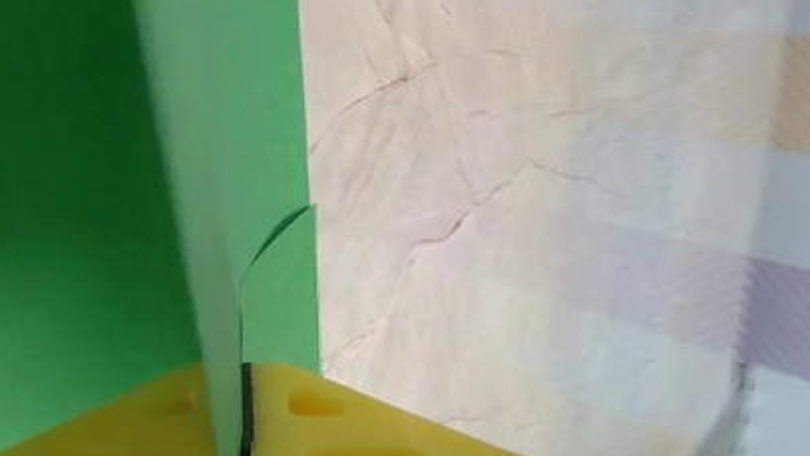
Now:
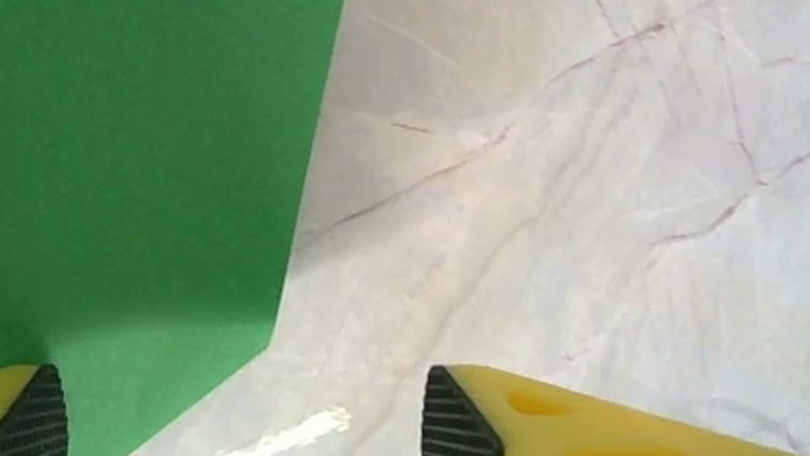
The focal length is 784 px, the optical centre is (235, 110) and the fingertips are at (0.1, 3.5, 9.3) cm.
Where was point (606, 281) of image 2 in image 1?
[384, 273]
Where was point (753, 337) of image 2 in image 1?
[482, 328]
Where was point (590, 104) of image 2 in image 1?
[366, 132]
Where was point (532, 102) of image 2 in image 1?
[330, 126]
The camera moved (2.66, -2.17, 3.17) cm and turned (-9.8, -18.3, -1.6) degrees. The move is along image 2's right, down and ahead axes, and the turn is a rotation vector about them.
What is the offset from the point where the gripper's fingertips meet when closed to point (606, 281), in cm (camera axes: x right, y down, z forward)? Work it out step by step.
Match in image 1: (384, 273)
Lens distortion: small
Corrected for the turn = (384, 273) rotated by (9.8, 18.3, 1.6) degrees = (661, 155)
Shift in y = 155 - 281 = -126 px
Pixels from centre = 155 - 110 = 45 px
Depth = (focal length * move down - pixels from centre * move ahead) / shift = (784 * (-2.17) - 45 * 3.17) / (-126) = (-1701.28 - 142.65) / (-126) = -1843.93 / (-126) = 14.6 cm
Right of the camera = (x - centre x) * depth / focal length = (606 - 235) * 14.6 / 784 = 6.9 cm
Down from the camera = (y - centre y) * depth / focal length = (281 - 110) * 14.6 / 784 = 3.2 cm
Offset = (right, down, depth) - fingertips = (6.9, 3.2, 14.6) - (0.1, 3.5, 9.3) = (6.8, -0.3, 5.3) cm
Is that point where the fingertips would close? no
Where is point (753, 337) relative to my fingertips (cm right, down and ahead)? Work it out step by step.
Match in image 1: (482, 328)
Lens distortion: small
Corrected for the turn = (482, 328) rotated by (9.8, 18.3, 1.6) degrees = (779, 224)
Shift in y = 224 - 337 = -113 px
Pixels from centre = 224 - 110 = 114 px
Depth = (focal length * move down - pixels from centre * move ahead) / shift = (784 * (-2.17) - 114 * 3.17) / (-113) = (-1701.28 - 361.38) / (-113) = -2062.66 / (-113) = 18.3 cm
Right of the camera: about 12.3 cm
Down from the camera: about 5.4 cm
Offset = (right, down, depth) - fingertips = (12.3, 5.4, 18.3) - (0.1, 3.5, 9.3) = (12.2, 1.9, 9.0) cm
Is that point where the fingertips would close? no
